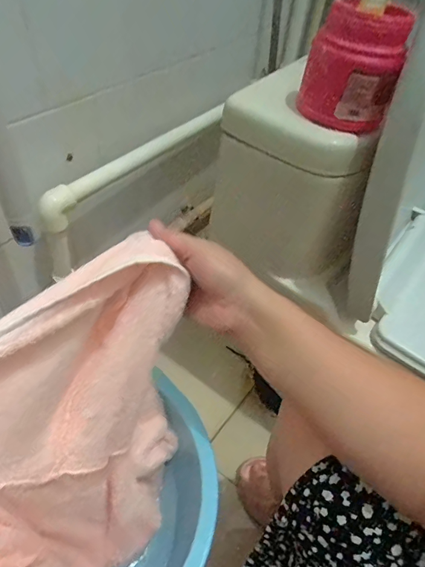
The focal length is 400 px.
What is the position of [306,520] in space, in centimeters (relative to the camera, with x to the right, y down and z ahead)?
(9.1, 23.0, 38.6)

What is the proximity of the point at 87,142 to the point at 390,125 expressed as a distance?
1.340 feet

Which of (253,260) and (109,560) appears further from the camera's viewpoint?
(253,260)

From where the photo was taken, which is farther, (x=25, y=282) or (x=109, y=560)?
(x=25, y=282)

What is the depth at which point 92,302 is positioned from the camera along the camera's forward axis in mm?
321

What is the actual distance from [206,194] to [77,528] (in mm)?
462

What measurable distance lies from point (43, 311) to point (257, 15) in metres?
0.786

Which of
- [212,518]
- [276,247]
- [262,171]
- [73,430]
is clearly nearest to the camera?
[73,430]

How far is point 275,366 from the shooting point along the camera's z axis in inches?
13.92

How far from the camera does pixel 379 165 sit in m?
0.599

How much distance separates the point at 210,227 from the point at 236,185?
0.341ft

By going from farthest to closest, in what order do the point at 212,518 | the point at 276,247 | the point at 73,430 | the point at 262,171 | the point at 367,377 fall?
1. the point at 276,247
2. the point at 262,171
3. the point at 212,518
4. the point at 73,430
5. the point at 367,377

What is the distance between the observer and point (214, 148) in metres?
0.548

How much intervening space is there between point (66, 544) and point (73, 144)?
20.04 inches

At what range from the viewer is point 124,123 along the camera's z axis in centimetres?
68.9

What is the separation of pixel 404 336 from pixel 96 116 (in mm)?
745

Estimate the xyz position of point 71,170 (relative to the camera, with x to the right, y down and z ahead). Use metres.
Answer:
(-0.202, -0.162, 0.585)

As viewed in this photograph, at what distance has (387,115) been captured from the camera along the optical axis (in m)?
0.444

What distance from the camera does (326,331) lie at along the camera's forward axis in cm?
35.2

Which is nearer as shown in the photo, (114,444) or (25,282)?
(114,444)

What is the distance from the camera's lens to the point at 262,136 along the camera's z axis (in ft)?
1.608

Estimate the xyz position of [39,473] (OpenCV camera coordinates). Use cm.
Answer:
(-16.0, 17.6, 36.9)

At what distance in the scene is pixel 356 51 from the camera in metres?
0.430
